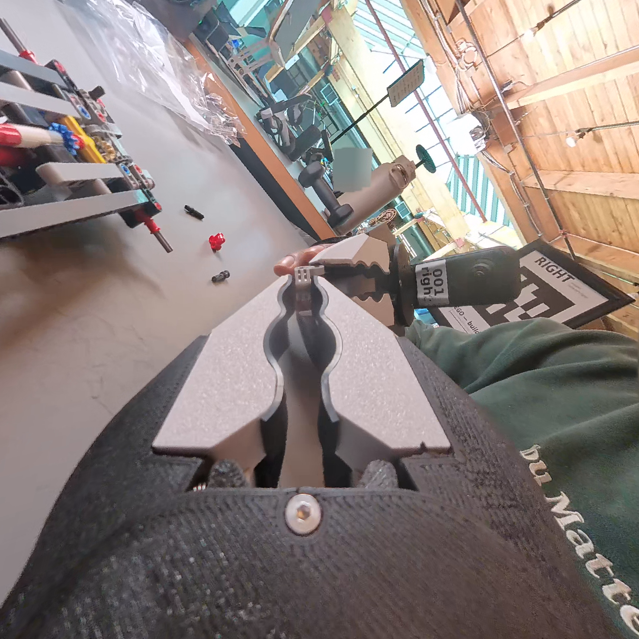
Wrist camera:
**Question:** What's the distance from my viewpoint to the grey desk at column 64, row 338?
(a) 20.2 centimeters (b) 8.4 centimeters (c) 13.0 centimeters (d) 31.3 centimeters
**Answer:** (c)

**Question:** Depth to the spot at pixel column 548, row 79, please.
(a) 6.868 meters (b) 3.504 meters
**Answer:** (b)

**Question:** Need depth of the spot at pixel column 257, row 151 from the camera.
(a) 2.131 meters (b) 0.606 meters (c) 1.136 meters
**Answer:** (b)

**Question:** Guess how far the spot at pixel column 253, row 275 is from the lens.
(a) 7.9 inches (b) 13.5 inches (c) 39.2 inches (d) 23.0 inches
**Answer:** (b)

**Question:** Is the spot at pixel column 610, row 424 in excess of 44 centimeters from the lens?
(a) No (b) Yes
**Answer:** (a)

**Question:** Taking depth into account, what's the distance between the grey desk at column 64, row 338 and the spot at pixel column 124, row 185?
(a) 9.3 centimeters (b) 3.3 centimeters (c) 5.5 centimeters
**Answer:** (a)

